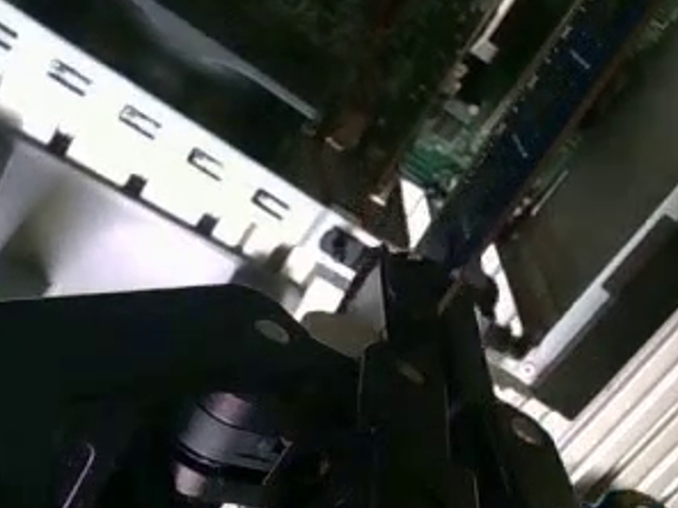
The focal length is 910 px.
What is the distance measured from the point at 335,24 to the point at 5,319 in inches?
13.40

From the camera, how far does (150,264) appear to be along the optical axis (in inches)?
18.46

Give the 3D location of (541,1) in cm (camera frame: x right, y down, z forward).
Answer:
(8.8, -10.8, 40.0)

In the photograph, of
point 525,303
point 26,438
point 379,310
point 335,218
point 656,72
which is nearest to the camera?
point 26,438

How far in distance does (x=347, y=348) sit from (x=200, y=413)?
3.1 cm

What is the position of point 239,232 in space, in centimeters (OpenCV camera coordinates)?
(-5.0, -1.0, 46.5)

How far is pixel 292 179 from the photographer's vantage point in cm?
28.4

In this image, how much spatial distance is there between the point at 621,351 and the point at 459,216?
16.0cm

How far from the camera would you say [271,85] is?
27.9cm

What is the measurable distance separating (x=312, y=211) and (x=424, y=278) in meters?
0.131

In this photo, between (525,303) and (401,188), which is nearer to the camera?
(525,303)

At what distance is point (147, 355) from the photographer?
0.312ft

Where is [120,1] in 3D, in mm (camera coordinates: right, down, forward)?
(-63, -72, 274)

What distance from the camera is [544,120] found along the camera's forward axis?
0.152 meters

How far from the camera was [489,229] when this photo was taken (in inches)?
6.02

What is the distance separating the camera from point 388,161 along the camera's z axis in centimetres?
39.0

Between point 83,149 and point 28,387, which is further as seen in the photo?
point 83,149

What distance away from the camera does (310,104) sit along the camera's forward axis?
28.3cm

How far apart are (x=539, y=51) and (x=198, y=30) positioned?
0.179m

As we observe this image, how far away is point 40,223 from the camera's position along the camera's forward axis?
0.461 meters

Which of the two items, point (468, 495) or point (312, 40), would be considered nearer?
point (468, 495)

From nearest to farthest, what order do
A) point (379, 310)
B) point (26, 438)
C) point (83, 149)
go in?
point (26, 438), point (379, 310), point (83, 149)
